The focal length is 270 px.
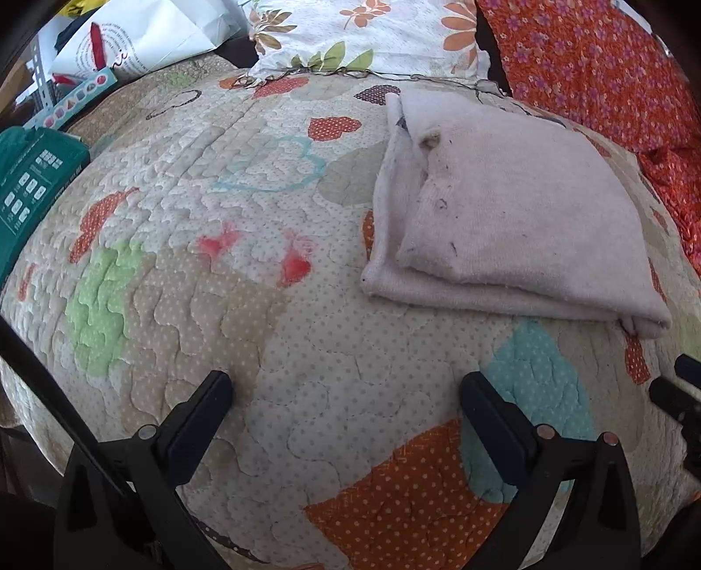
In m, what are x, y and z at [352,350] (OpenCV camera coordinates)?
(0.001, 0.028, 0.113)

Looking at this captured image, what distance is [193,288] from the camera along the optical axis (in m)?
0.127

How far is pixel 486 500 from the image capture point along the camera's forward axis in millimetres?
75

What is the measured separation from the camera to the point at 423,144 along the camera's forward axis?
0.445 feet

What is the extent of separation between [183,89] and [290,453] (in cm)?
64.9

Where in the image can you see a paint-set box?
[73,101]

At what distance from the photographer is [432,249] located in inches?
4.10

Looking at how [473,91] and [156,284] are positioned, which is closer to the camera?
[156,284]

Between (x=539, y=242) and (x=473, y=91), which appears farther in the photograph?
(x=473, y=91)

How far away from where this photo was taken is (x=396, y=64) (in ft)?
1.036

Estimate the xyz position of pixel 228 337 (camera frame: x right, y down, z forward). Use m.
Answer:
(-0.056, 0.024, 0.114)

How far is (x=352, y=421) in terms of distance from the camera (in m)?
0.097

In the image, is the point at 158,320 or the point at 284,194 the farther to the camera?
the point at 284,194

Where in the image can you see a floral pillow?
(368,34)

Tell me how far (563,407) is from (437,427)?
6.9 cm

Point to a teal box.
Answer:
[30, 188]

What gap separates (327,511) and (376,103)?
373 mm

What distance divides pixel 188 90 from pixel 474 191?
0.559 m

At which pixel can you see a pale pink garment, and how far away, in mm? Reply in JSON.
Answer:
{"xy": [503, 210], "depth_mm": 113}

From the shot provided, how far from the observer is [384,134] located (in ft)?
0.758

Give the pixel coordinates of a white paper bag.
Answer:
(139, 34)

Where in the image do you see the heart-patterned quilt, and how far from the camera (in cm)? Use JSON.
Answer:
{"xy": [227, 272], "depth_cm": 13.4}

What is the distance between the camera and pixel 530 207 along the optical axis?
0.372 feet
